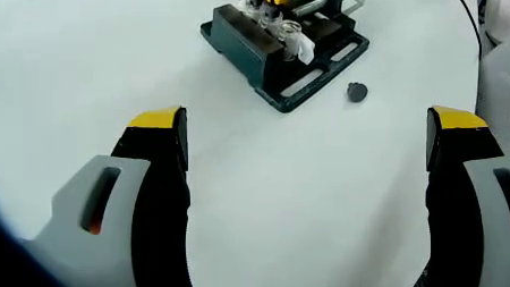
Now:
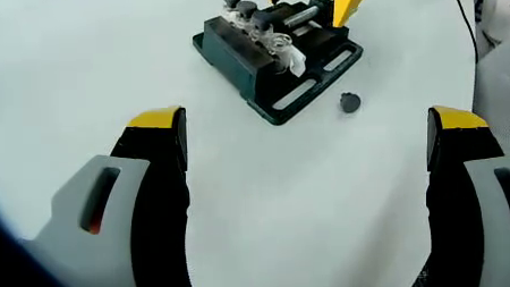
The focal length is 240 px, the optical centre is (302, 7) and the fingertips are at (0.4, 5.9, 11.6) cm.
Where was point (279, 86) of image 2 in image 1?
[287, 74]
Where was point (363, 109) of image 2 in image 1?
[370, 100]
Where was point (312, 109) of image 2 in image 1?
[319, 98]
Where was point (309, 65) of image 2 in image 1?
[317, 54]
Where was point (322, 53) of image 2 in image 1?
[329, 44]
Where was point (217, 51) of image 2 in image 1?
[225, 38]
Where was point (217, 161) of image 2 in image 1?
[223, 150]
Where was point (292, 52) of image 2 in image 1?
[302, 40]
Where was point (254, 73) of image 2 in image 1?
[263, 58]
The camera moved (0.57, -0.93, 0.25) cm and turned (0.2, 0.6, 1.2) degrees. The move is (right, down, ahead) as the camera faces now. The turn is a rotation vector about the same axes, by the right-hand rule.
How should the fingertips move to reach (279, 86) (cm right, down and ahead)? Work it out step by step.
Match in image 1: (287, 74)
Lens distortion: too large to triangulate
Depth by eye ≈ 20.2 cm
Right of the camera ≈ -2.0 cm
Down from the camera ≈ 7.0 cm
From the fingertips = (right, down, depth) − fingertips = (-2.0, 7.0, 20.2) − (0.4, 5.9, 11.6) = (-2.4, 1.1, 8.6) cm
Would closing now pinch that exact spot? no
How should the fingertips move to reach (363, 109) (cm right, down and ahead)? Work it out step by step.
Match in image 1: (370, 100)
Lens distortion: too large to triangulate
Depth by eye ≈ 20.6 cm
Right of the camera ≈ 5.8 cm
Down from the camera ≈ 9.6 cm
From the fingertips = (right, down, depth) − fingertips = (5.8, 9.6, 20.6) − (0.4, 5.9, 11.6) = (5.4, 3.7, 9.0) cm
Would closing now pinch that exact spot? no
